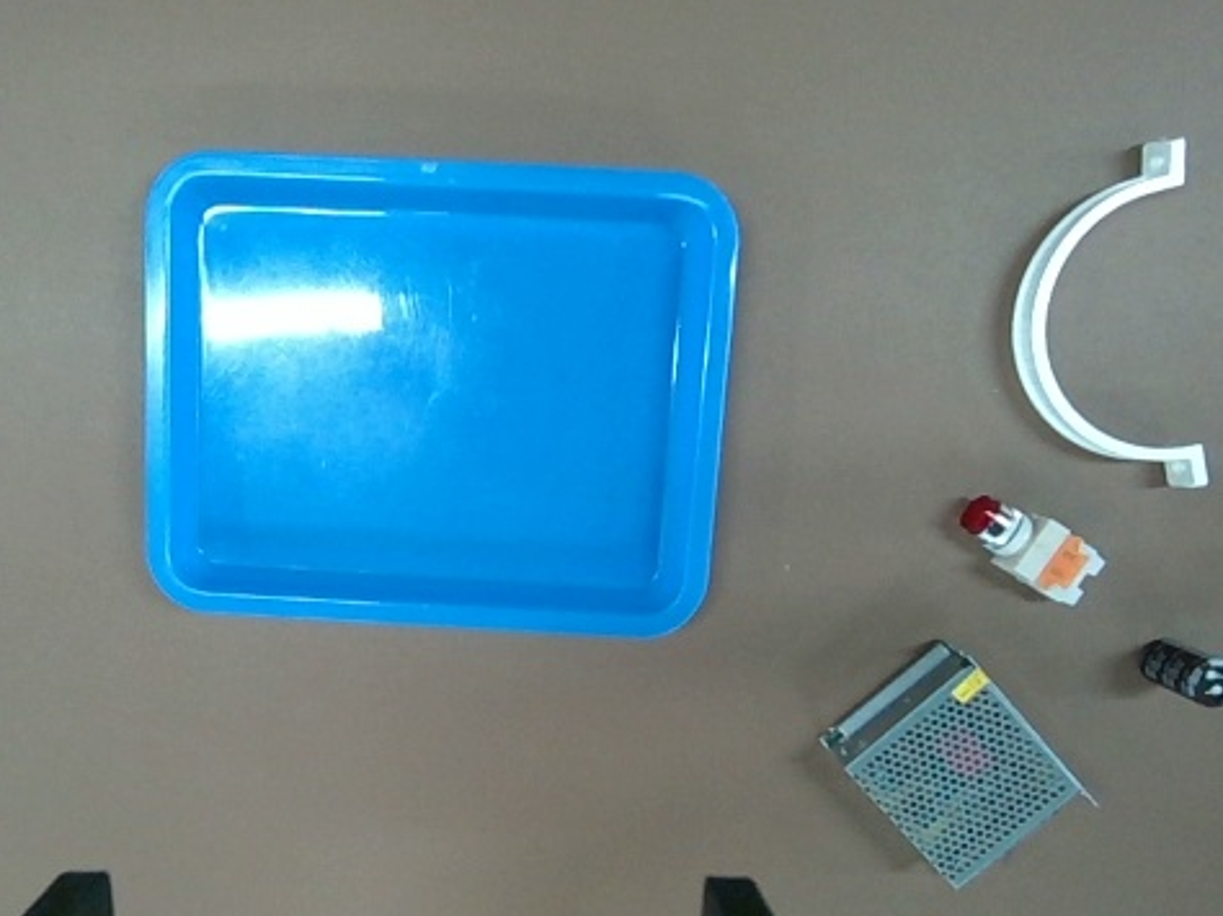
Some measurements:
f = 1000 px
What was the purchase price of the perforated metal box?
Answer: The photo cannot show what the perforated metal box cost.
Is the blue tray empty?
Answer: Yes, it is empty.
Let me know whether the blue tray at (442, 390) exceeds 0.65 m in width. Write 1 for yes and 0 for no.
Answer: 0
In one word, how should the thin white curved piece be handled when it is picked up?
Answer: Gently
